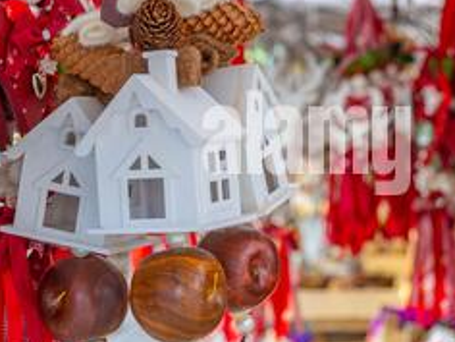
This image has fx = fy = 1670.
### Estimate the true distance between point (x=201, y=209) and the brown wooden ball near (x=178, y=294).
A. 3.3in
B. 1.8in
B

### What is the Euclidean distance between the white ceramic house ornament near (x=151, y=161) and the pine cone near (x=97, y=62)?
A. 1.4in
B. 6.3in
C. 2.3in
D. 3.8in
C

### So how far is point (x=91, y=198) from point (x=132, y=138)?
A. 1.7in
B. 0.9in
A

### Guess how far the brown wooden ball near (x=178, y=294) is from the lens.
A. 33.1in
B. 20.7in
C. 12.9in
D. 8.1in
A

